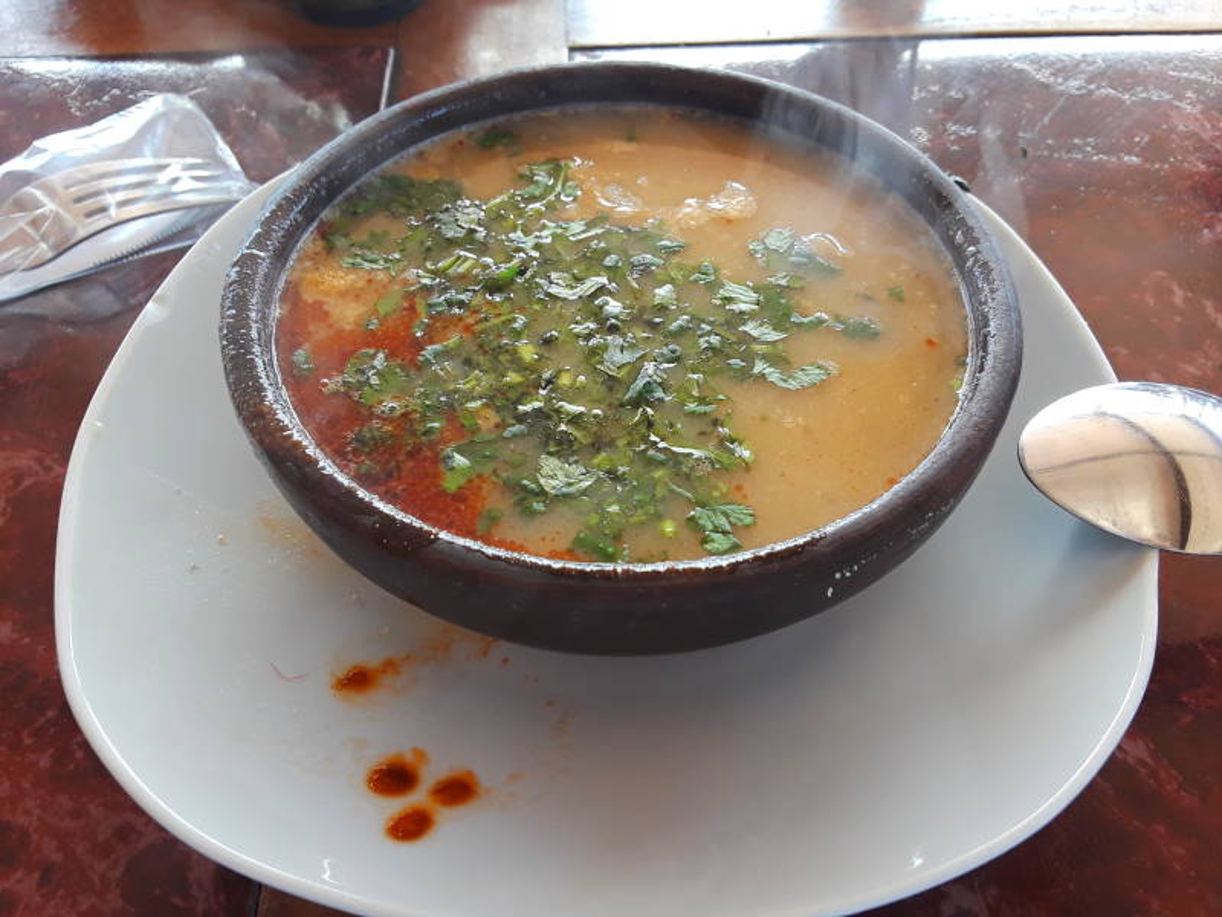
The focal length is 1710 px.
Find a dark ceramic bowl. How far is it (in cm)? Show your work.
Location: (568, 583)
Edges: (232, 387), (1008, 405)
Size in pixels = sqrt((1008 - 232)**2 + (405 - 387)**2) = 776 px
Physical size ~ 17.1 cm
Distance = focal length * physical size / size in pixels = 1710 * 17.1 / 776 = 37.7 cm
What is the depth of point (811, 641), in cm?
40.3
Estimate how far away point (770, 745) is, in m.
0.384
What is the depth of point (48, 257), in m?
0.510
